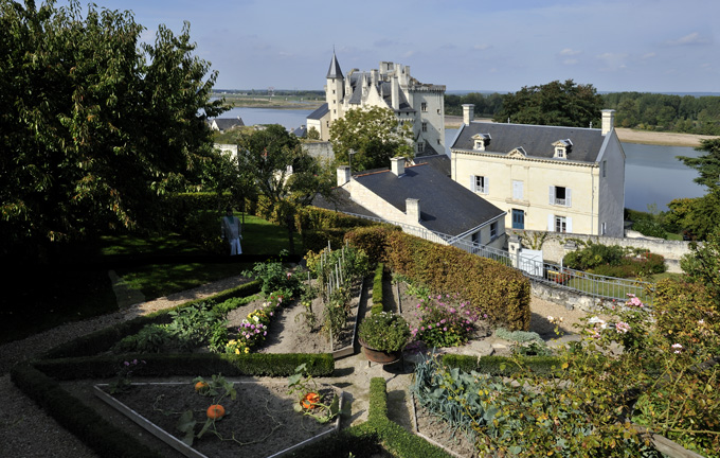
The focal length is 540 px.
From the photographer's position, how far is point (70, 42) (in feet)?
49.3

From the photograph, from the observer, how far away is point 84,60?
15.3 meters

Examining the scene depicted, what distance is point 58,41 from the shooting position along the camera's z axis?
14.8m

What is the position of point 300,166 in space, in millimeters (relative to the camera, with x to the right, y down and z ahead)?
(-2887, -2990, 25922)

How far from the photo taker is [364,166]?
136 feet

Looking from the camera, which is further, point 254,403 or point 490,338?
point 490,338

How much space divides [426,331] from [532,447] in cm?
657

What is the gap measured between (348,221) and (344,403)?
1310 centimetres

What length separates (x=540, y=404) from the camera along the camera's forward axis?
7.34 metres

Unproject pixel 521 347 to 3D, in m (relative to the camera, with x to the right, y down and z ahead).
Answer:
(3.87, 2.83, 12.88)

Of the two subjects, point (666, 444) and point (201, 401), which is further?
point (201, 401)

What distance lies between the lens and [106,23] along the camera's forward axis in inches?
653

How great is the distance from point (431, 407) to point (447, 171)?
40.6m

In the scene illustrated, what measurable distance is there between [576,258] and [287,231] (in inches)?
660

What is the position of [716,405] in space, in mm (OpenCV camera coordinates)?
(4574, 2263, 6895)

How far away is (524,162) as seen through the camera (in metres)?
38.3

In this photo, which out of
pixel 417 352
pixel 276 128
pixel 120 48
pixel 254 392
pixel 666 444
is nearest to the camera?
pixel 666 444

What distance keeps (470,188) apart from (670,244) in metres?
14.7

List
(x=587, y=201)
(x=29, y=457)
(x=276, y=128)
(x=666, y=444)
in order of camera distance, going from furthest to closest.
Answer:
(x=276, y=128)
(x=587, y=201)
(x=29, y=457)
(x=666, y=444)

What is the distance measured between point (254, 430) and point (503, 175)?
33462 millimetres

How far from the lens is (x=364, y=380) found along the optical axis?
38.3 ft

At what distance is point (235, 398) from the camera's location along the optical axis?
10.4 meters

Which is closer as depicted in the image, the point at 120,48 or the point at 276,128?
the point at 120,48
